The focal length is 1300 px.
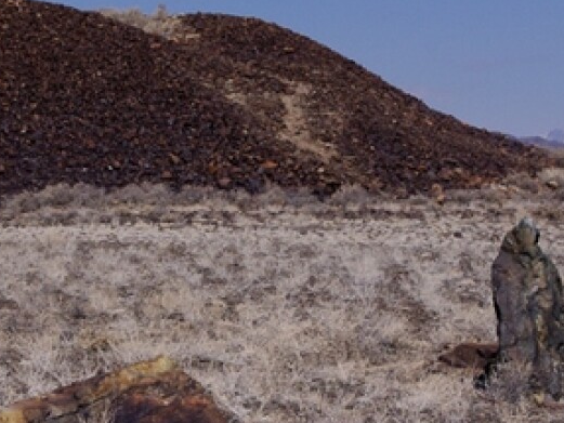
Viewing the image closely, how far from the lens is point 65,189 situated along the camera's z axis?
27949mm

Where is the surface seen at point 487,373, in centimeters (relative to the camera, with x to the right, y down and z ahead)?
(169, 134, 1109)

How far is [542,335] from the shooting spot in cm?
1073

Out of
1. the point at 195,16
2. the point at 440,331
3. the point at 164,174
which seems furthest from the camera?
the point at 195,16

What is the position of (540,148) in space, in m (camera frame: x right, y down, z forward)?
(8.12, -2.00, 42.13)

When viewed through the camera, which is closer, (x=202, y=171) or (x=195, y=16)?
(x=202, y=171)

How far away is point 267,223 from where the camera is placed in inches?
1006

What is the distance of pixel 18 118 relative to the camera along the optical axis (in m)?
31.7

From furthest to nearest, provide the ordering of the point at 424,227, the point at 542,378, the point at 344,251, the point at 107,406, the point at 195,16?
the point at 195,16, the point at 424,227, the point at 344,251, the point at 542,378, the point at 107,406

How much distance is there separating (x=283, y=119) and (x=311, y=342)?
23.5 meters

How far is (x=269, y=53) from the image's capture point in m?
42.2

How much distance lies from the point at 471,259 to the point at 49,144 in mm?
13539

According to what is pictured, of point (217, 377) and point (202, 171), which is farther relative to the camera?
point (202, 171)

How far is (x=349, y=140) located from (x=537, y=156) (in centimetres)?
731

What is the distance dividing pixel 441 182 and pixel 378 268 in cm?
1422

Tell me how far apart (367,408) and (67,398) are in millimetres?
2510

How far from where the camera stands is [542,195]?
33.6 metres

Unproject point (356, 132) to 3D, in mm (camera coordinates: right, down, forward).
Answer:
(2018, -2156, 35780)

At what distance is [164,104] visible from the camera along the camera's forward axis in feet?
112

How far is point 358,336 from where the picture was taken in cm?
1336

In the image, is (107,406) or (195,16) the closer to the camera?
(107,406)

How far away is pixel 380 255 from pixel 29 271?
570 centimetres

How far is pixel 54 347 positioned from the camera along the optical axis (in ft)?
40.2
